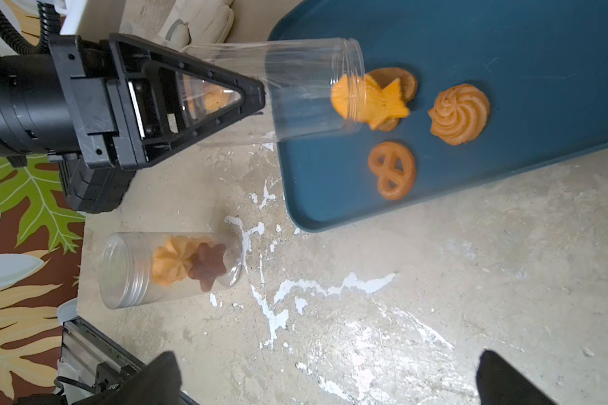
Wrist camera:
> Depth check: which is nearer the camera, the blue tray seen at [547, 25] or the white glove seen at [200, 6]?
the blue tray
> For a two-finger grasp, how wide is the swirl cookie seen at [460, 112]?
1.5 inches
> In this image, which is closer: the swirl cookie seen at [460, 112] or the pretzel cookie seen at [392, 168]?
the swirl cookie
